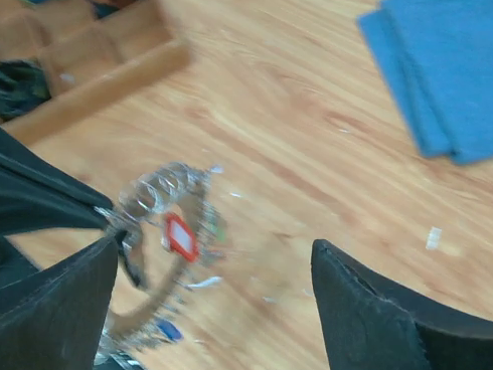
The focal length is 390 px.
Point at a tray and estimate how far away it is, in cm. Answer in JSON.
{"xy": [95, 59], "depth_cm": 55.7}
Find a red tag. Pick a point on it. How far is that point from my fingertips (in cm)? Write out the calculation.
Where the fingertips would meet: pixel (212, 249), depth ~ 14.9 cm
Red tag: pixel (182, 239), depth ~ 23.5 cm
Forward = object depth - fingertip depth = 23.5 - 14.9 = 8.6 cm
Right of the fingertips ~ -2.2 cm
Down from the fingertips ~ 0.6 cm
Distance = sqrt(forward**2 + right**2 + down**2) = sqrt(8.6**2 + (-2.2)**2 + 0.6**2) = 8.9 cm
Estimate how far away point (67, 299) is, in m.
0.103
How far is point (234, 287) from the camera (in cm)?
42.9
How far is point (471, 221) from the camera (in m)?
0.413
